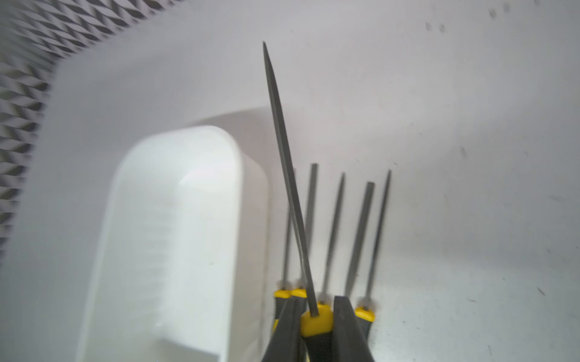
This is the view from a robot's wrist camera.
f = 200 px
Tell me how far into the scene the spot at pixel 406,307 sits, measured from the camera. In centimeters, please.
16

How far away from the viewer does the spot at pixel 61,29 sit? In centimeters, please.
42

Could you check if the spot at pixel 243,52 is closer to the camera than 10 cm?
No

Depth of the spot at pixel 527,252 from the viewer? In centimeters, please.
15

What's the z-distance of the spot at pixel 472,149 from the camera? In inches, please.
7

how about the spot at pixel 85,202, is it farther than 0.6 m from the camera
No

